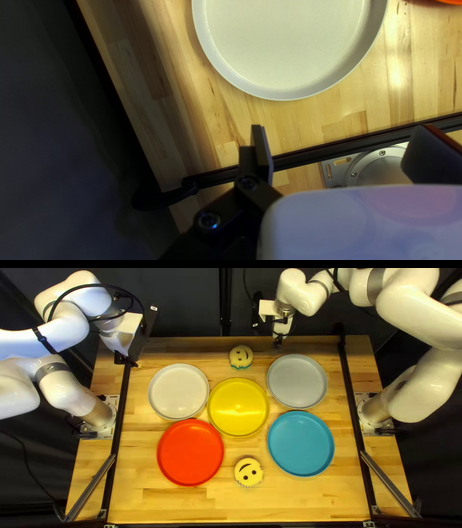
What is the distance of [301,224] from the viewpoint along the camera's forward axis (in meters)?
0.069

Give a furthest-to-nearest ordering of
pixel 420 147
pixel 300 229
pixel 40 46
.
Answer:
pixel 40 46 > pixel 420 147 > pixel 300 229

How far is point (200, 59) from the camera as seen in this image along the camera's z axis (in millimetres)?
374

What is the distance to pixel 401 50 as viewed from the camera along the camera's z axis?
361 mm

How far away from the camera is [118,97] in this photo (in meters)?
0.424

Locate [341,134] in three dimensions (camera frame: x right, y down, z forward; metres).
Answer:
(0.177, -0.004, 0.410)

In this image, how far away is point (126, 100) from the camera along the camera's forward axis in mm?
400

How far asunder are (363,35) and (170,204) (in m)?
0.391

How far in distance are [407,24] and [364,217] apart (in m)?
0.387

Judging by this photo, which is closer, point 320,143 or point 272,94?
point 272,94

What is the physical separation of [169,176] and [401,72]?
398 millimetres

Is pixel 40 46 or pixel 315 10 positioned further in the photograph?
pixel 40 46

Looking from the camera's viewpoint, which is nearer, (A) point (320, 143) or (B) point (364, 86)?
(B) point (364, 86)

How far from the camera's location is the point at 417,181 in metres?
0.136

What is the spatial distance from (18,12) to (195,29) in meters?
0.273

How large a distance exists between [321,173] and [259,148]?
0.353 metres

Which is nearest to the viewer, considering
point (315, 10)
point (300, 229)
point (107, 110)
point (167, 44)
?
point (300, 229)

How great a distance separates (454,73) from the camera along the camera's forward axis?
0.370 metres

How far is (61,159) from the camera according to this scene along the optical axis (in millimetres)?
387

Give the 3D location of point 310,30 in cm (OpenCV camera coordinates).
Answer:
(11.0, -14.6, 35.3)

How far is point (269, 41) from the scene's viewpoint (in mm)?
359

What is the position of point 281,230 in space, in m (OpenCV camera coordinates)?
(0.013, 0.025, 0.068)

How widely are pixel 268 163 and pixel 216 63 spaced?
10.89 inches
